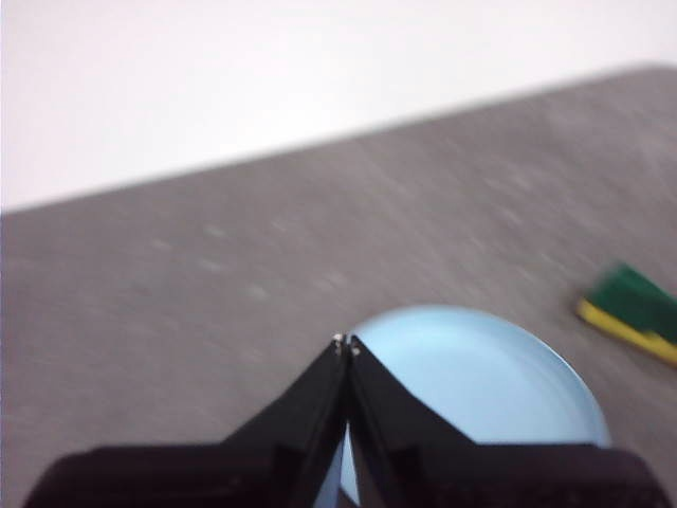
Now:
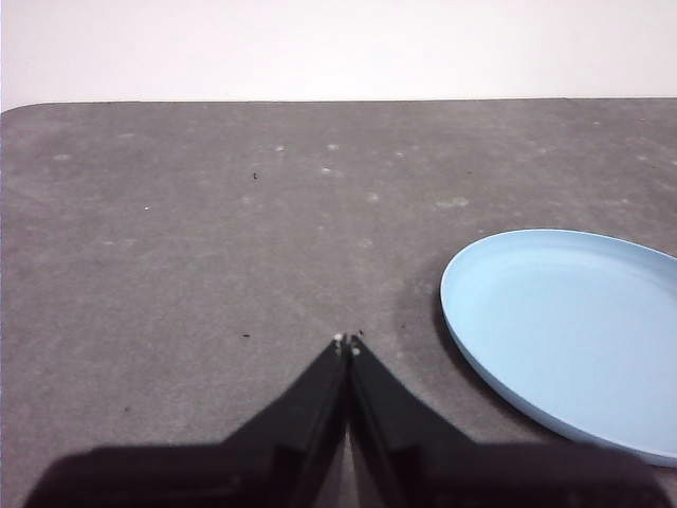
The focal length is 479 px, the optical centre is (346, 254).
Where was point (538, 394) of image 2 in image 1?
hidden
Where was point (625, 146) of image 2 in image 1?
[479, 171]
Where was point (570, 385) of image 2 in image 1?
hidden
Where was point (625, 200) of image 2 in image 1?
[477, 241]
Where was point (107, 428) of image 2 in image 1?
out of view
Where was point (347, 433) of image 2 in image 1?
on the gripper
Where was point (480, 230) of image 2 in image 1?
[355, 309]
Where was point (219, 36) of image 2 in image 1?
[77, 135]
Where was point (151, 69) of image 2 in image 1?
[15, 181]
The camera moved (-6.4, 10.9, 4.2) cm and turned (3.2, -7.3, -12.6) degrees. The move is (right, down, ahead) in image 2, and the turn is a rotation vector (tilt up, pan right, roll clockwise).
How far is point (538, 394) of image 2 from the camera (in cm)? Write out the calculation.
Match in image 1: hidden, so can't triangulate
Depth ≈ 26.6 cm
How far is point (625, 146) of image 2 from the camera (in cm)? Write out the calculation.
Match in image 1: (479, 171)
Lens distortion: small
Corrected for the turn = (479, 171) rotated by (-3.2, 7.3, 12.6) degrees = (559, 234)
Disparity in y = 234 - 146 = 88 px
Pixels from centre = 234 - 254 = -20 px
Depth = (focal length × move down - pixels from centre × move ahead) / disparity = (479 × 10.9 - (-20) × 4.2) / 88 = (5221.1 - (-84)) / 88 = 5305.1 / 88 = 60.3 cm
